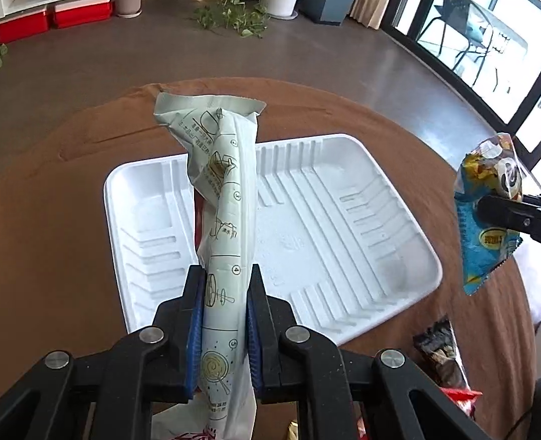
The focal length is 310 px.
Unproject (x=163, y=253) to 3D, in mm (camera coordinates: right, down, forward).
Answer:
(-84, 27, 236)

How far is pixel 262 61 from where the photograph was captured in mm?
1356

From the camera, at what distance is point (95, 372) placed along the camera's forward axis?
5.8 centimetres

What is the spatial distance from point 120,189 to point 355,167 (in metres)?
0.244

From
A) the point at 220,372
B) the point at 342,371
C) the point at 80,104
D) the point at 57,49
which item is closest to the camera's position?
the point at 342,371

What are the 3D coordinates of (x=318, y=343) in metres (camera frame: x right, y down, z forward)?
(0.013, 0.031, 0.074)

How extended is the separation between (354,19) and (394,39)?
1.257 ft

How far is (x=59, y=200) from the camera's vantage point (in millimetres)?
235

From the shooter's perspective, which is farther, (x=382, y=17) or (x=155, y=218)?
(x=382, y=17)

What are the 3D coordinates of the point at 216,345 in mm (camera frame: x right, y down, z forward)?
(-15, 37, 86)

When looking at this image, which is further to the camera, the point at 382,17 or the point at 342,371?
the point at 382,17

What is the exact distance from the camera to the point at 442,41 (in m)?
1.902

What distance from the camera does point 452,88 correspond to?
193.6 centimetres

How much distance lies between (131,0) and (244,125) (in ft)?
6.079

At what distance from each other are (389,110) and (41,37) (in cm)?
193.2

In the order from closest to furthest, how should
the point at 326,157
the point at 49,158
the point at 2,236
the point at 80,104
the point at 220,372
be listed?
the point at 220,372 < the point at 2,236 < the point at 49,158 < the point at 326,157 < the point at 80,104

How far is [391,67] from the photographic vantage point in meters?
1.747

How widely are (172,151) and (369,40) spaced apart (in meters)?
2.241

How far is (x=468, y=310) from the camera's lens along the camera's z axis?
0.919 ft

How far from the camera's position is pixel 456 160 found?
1.362m

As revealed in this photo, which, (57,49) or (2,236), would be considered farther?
(57,49)

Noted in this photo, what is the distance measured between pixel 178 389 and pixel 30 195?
0.900 ft

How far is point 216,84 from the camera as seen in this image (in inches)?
14.74
